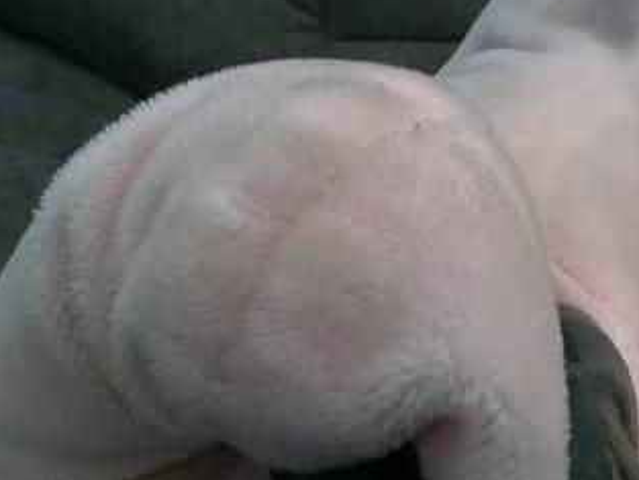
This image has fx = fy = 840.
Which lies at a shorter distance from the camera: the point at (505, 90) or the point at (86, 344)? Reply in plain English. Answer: The point at (86, 344) sits closer.
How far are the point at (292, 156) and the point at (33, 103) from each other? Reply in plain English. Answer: Close to 520 millimetres.
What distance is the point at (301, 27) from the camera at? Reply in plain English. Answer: The depth is 612 millimetres.
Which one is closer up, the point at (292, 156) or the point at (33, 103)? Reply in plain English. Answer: Should be the point at (292, 156).
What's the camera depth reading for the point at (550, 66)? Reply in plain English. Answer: Depth: 133 millimetres.
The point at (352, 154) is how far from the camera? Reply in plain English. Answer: That's 63 millimetres.
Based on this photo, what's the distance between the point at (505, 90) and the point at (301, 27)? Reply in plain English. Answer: Estimated: 504 millimetres.
